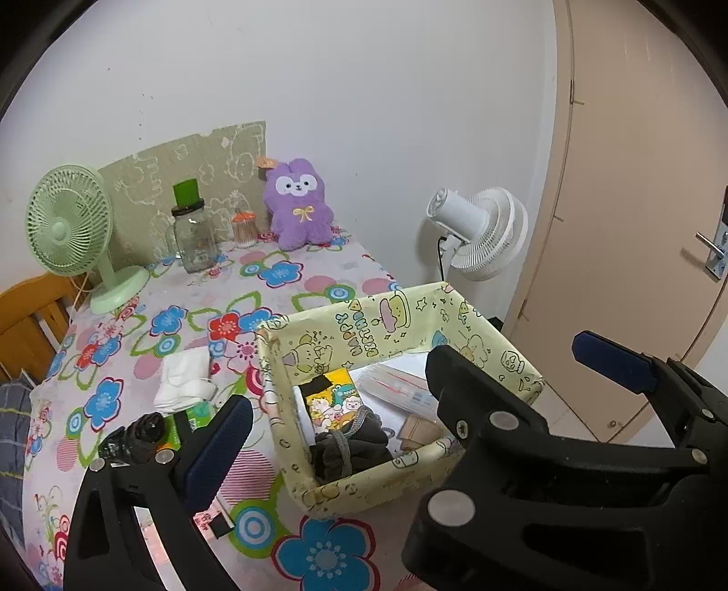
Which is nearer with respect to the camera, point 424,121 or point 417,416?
point 417,416

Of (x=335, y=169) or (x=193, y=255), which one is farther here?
(x=335, y=169)

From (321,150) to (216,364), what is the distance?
54.7 cm

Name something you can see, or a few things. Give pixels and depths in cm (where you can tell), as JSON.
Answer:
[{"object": "door", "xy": [637, 181]}, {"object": "white folded cloth", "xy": [186, 379], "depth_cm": 26.1}, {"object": "colourful cartoon pack", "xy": [334, 402], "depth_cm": 24.5}, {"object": "white floor fan", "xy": [478, 237], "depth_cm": 69.3}, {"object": "yellow cartoon-print box", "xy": [401, 318], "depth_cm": 28.1}, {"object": "cord", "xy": [346, 459]}]

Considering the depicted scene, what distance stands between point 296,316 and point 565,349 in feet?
4.025

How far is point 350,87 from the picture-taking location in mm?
506

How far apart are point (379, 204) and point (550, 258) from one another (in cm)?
77.6

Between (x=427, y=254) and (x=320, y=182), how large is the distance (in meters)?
0.478

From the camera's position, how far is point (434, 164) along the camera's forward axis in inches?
28.62

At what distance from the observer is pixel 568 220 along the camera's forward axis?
0.843 metres

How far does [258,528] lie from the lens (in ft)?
0.570

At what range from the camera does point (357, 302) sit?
254mm

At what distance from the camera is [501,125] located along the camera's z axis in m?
0.706

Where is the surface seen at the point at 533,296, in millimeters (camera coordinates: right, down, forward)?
(765, -100, 1124)

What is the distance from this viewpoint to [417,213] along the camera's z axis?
813mm

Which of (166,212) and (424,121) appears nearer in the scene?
(166,212)

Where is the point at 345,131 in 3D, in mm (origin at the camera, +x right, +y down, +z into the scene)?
(-54, -460, 579)

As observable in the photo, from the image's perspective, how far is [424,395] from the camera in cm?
23.8
